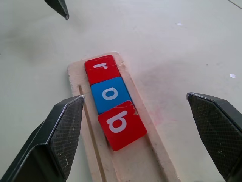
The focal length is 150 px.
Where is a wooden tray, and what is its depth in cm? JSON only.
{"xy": [125, 159], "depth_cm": 11.6}
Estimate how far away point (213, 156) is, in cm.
7.3
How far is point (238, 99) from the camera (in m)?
0.14
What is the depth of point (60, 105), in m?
0.08
